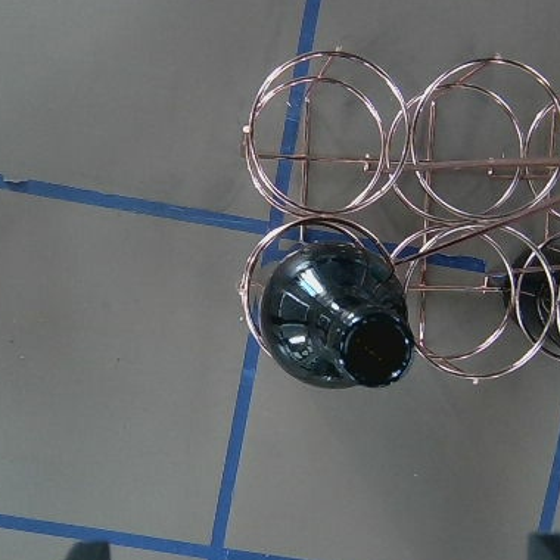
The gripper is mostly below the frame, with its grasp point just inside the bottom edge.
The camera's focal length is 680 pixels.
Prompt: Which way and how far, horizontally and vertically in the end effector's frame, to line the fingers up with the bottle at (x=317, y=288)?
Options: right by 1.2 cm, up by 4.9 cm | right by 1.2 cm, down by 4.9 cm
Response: right by 1.2 cm, up by 4.9 cm

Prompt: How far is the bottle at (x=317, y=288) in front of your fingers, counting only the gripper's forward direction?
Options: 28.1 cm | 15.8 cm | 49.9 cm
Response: 15.8 cm

